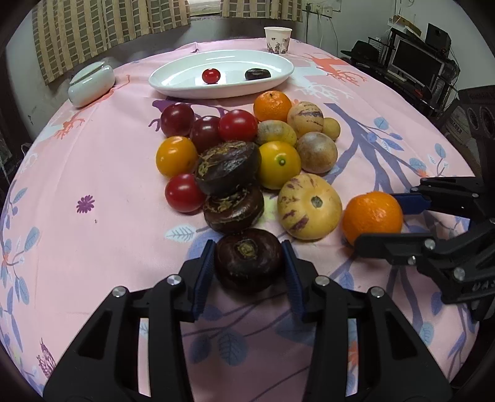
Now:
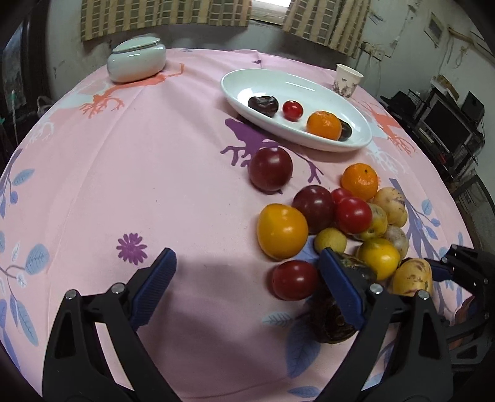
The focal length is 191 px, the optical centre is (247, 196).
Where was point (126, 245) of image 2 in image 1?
[82, 203]
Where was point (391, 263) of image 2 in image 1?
[294, 158]
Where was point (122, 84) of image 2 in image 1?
[83, 107]
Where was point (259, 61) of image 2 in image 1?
[196, 50]
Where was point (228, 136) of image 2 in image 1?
[154, 113]
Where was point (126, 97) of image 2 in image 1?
[86, 115]
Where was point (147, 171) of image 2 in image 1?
[98, 155]
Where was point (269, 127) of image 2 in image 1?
[184, 94]
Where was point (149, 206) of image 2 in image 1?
[98, 176]
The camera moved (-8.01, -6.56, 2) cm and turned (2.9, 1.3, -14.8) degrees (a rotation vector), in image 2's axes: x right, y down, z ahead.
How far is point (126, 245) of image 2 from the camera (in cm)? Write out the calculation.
Match in image 1: (82, 203)
Lens distortion: too large to triangulate
Estimated depth: about 11.9 cm
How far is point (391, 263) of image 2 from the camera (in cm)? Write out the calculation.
Match in image 1: (294, 158)
Lens distortion: too large to triangulate
Estimated depth: about 11.4 cm
